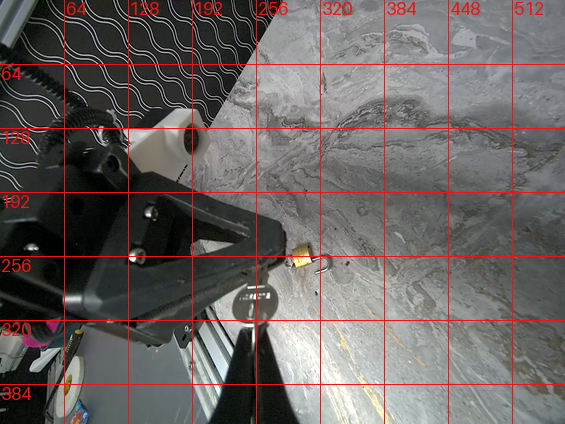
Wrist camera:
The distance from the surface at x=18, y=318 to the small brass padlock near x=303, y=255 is 27.1 cm.
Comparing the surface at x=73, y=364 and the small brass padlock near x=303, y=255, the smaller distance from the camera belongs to the small brass padlock near x=303, y=255.
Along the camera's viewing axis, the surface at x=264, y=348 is 8.0 cm out.
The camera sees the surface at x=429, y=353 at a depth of 23.6 cm.
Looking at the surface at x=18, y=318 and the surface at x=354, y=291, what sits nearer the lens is the surface at x=18, y=318.
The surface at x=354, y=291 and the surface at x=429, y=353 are 7.9 cm apart.
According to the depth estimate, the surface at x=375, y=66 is 37.8 cm from the camera.
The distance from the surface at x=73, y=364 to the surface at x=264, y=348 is 78.5 cm.
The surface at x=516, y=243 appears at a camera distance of 23.3 cm.
